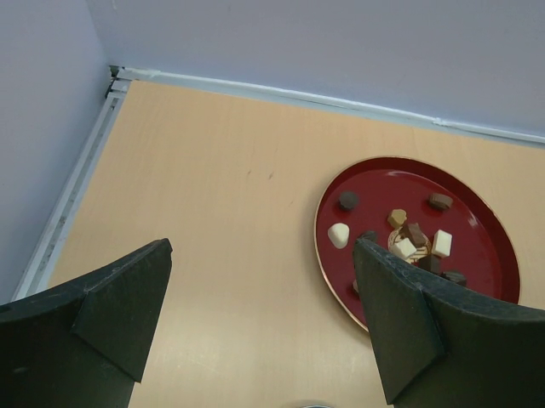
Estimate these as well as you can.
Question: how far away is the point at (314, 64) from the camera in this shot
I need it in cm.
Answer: 56.5 cm

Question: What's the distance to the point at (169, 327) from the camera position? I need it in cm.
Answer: 38.7 cm

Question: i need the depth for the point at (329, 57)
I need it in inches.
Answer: 21.8 in

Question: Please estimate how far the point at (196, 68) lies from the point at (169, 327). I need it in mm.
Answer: 437 mm

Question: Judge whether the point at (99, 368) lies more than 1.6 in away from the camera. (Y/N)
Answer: Y

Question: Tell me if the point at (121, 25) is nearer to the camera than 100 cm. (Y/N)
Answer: Y

